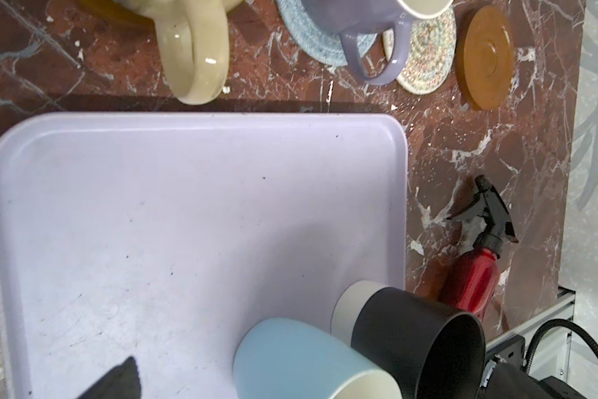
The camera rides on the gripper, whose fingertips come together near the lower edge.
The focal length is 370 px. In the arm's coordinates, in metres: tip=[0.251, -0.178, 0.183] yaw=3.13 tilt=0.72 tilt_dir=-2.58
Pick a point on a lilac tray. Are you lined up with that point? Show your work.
Lilac tray: at (171, 228)
Going straight down, the gripper lands at: (146, 240)
Error right in the picture ≈ 0.016 m
Error up in the picture ≈ 0.005 m
Picture right, in the arm's axes = (cos(yaw), sin(yaw)) = (cos(3.13), sin(3.13)) = (-1.000, 0.012)
Picture up, in the arm's axes = (-sin(yaw), cos(yaw)) = (-0.012, -1.000)
Move = error right * picture right + error up * picture up = 0.016 * (-1.000, 0.012) + 0.005 * (-0.012, -1.000) = (-0.016, -0.005) m
Goal = tip + move = (0.251, -0.178) + (-0.016, -0.005) = (0.235, -0.183) m
Distance to move = sqrt((-0.016)^2 + (-0.005)^2) = 0.017 m
Lined up (within 0.02 m)? 0.017 < 0.02, so yes
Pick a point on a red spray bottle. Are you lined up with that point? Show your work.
Red spray bottle: at (471, 282)
Going straight down, the gripper lands at: (146, 240)
Error right in the picture ≈ 0.330 m
Error up in the picture ≈ -0.091 m
Picture right, in the arm's axes = (cos(yaw), sin(yaw)) = (cos(3.13), sin(3.13)) = (-1.000, 0.012)
Picture up, in the arm's axes = (-sin(yaw), cos(yaw)) = (-0.012, -1.000)
Move = error right * picture right + error up * picture up = 0.330 * (-1.000, 0.012) + (-0.091) * (-0.012, -1.000) = (-0.329, 0.095) m
Goal = tip + move = (0.251, -0.178) + (-0.329, 0.095) = (-0.078, -0.083) m
Distance to move = sqrt((-0.329)^2 + 0.095^2) = 0.342 m
Lined up (within 0.02 m)? 0.342 >= 0.02, so no
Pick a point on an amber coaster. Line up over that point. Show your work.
Amber coaster: at (486, 45)
Going straight down, the gripper lands at: (146, 240)
Error right in the picture ≈ 0.374 m
Error up in the picture ≈ 0.160 m
Picture right, in the arm's axes = (cos(yaw), sin(yaw)) = (cos(3.13), sin(3.13)) = (-1.000, 0.012)
Picture up, in the arm's axes = (-sin(yaw), cos(yaw)) = (-0.012, -1.000)
Move = error right * picture right + error up * picture up = 0.374 * (-1.000, 0.012) + 0.160 * (-0.012, -1.000) = (-0.376, -0.156) m
Goal = tip + move = (0.251, -0.178) + (-0.376, -0.156) = (-0.125, -0.334) m
Distance to move = sqrt((-0.376)^2 + (-0.156)^2) = 0.407 m
Already lined up (within 0.02 m)? 0.407 >= 0.02, so no
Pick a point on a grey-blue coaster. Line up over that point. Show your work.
Grey-blue coaster: at (320, 43)
Going straight down, the gripper lands at: (146, 240)
Error right in the picture ≈ 0.133 m
Error up in the picture ≈ 0.130 m
Picture right, in the arm's axes = (cos(yaw), sin(yaw)) = (cos(3.13), sin(3.13)) = (-1.000, 0.012)
Picture up, in the arm's axes = (-sin(yaw), cos(yaw)) = (-0.012, -1.000)
Move = error right * picture right + error up * picture up = 0.133 * (-1.000, 0.012) + 0.130 * (-0.012, -1.000) = (-0.135, -0.128) m
Goal = tip + move = (0.251, -0.178) + (-0.135, -0.128) = (0.116, -0.306) m
Distance to move = sqrt((-0.135)^2 + (-0.128)^2) = 0.186 m
Already lined up (within 0.02 m)? 0.186 >= 0.02, so no
